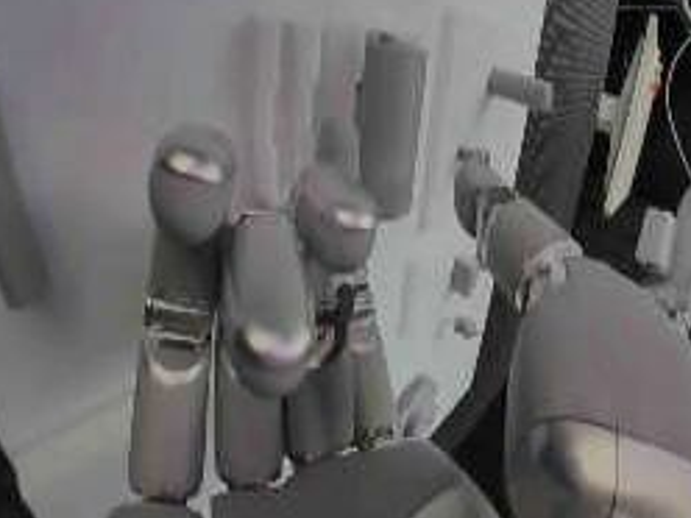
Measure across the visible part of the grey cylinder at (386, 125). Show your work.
True span ≈ 2.4 cm
Edges: (357, 123), (418, 129)
Apparent span = √((418 − 357)² + (129 − 123)²) = 61 px
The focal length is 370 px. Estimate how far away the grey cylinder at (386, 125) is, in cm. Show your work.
Depth = focal length × true span ÷ apparent span = 370 × 2.4 ÷ 61 = 14.6 cm
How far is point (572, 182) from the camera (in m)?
0.583
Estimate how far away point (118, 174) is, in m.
0.095
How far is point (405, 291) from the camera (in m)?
0.245
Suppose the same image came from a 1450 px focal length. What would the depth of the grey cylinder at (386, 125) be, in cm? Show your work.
Depth = focal length × true span ÷ apparent span = 1450 × 2.4 ÷ 61 = 57.0 cm
